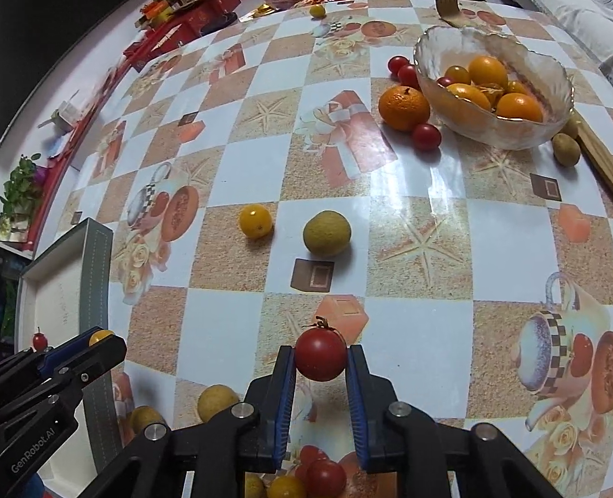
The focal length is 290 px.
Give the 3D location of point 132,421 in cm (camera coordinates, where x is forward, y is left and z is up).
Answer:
(15.5, 13.0, -12.1)

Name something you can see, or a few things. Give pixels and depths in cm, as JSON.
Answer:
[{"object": "red stemmed tomato", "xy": [320, 354], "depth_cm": 10.7}]

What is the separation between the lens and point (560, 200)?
0.142m

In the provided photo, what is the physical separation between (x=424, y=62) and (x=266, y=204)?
16.6 cm

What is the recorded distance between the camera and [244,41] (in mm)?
338

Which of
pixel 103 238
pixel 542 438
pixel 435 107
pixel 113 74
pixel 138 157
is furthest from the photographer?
pixel 113 74

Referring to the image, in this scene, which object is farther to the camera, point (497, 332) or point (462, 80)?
point (462, 80)

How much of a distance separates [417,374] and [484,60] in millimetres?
240

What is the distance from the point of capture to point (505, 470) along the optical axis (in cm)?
4.1

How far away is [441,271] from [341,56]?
9.47 inches

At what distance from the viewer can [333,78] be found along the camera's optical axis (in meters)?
0.241

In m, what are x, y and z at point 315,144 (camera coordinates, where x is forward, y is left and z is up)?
(0.213, -0.007, 0.081)

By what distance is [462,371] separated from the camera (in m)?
0.128

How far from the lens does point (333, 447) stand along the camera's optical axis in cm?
13.3

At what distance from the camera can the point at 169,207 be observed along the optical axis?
24.0 cm

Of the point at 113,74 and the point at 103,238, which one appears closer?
the point at 103,238

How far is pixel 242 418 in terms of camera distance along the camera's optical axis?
6.7 cm

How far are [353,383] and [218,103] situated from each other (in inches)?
12.02
